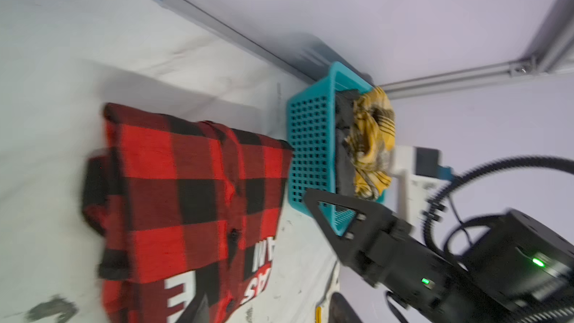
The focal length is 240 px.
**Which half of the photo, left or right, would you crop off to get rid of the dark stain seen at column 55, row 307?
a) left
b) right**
a

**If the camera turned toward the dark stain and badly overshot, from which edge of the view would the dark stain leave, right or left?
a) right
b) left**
a

